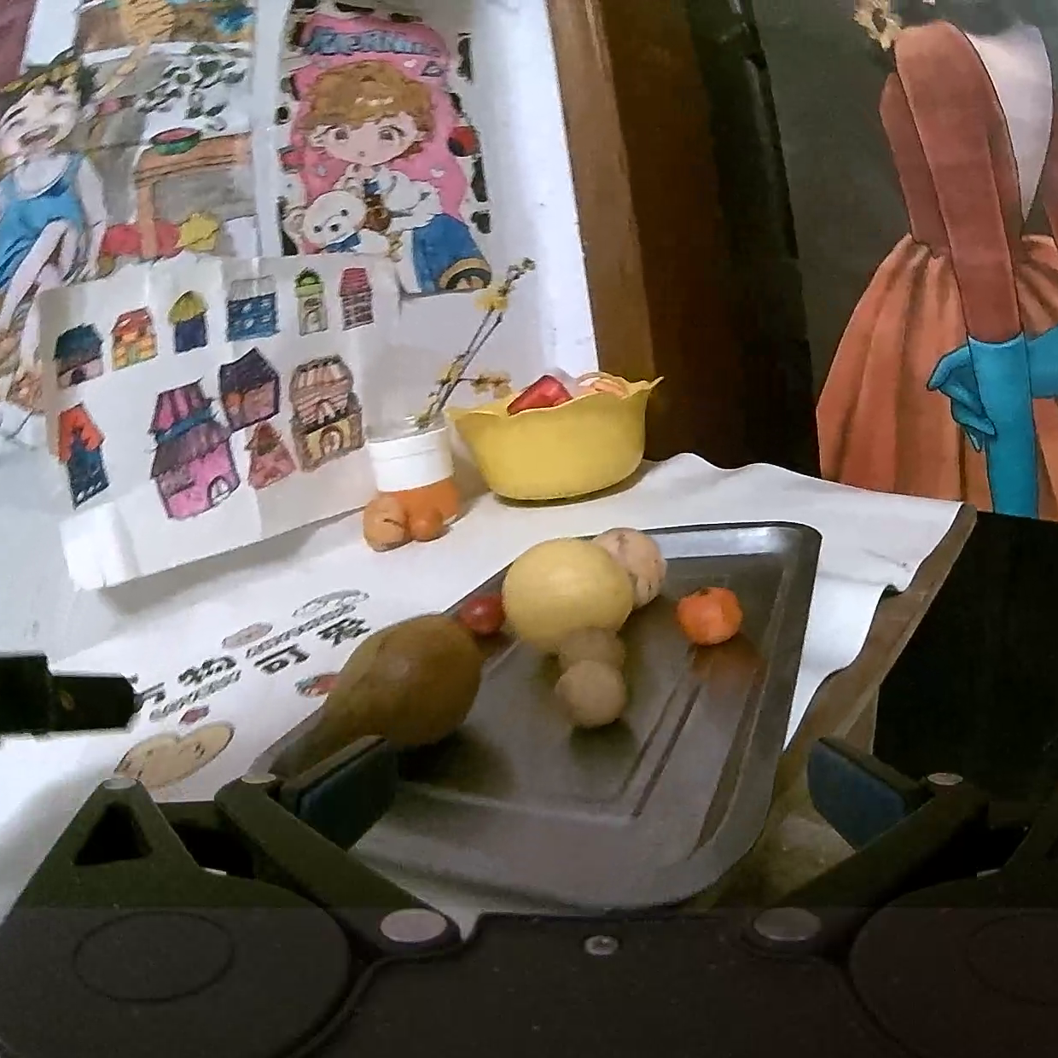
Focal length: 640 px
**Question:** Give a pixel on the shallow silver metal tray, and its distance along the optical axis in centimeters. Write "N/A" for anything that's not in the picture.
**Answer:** [681, 769], 20.9 cm

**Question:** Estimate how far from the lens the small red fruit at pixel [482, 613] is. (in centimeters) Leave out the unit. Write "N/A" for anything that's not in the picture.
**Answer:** 34.3

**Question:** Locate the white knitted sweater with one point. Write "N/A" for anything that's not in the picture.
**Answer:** N/A

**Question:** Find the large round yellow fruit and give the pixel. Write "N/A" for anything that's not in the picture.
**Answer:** [567, 595]

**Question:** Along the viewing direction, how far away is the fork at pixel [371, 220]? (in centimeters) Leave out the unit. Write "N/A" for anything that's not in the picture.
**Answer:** N/A

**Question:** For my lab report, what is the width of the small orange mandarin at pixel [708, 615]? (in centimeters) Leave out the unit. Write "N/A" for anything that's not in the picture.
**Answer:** 2.9

